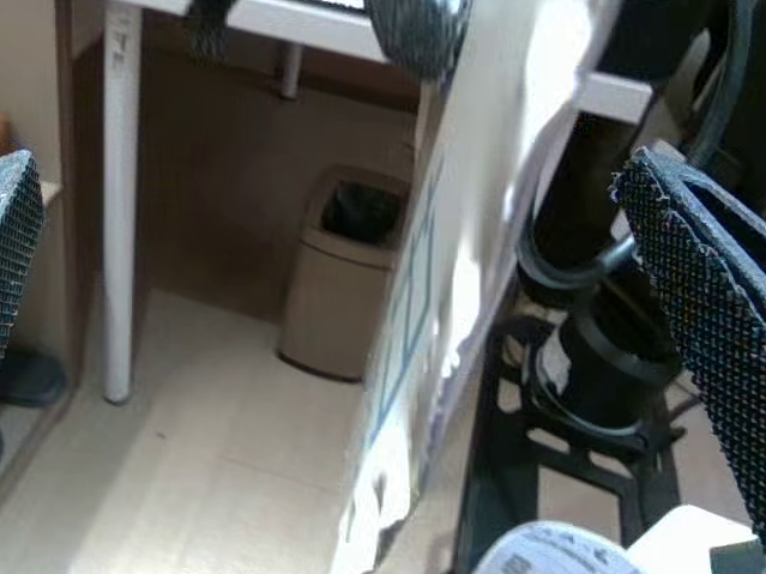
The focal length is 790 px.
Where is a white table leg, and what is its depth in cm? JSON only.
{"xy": [125, 14], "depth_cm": 82.5}
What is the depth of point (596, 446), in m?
0.571
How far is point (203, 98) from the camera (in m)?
1.956
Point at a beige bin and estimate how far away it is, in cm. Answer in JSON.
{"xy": [338, 284], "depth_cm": 118.4}
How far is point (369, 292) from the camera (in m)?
1.185
